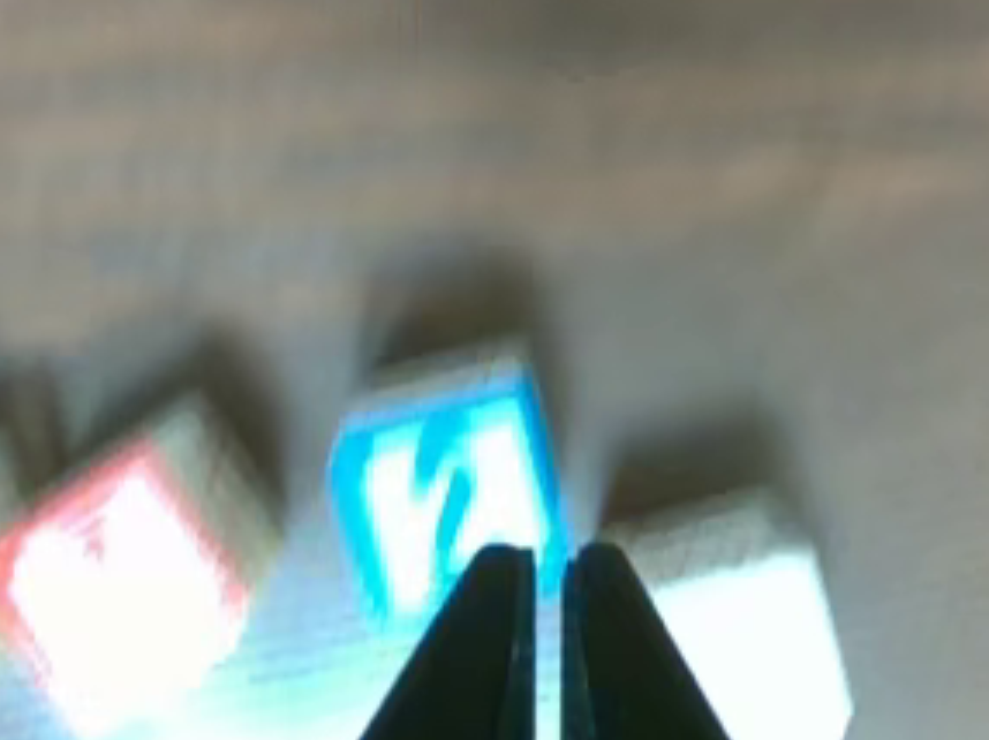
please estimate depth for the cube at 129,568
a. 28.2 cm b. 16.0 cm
b.
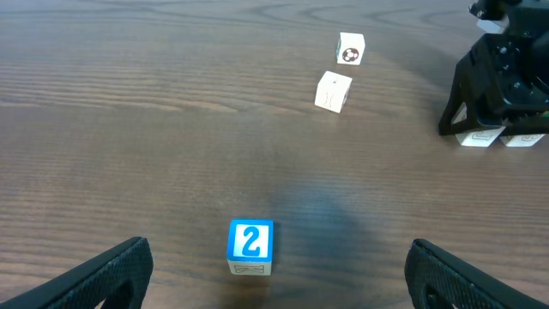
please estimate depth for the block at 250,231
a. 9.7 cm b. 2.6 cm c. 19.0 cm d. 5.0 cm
c.
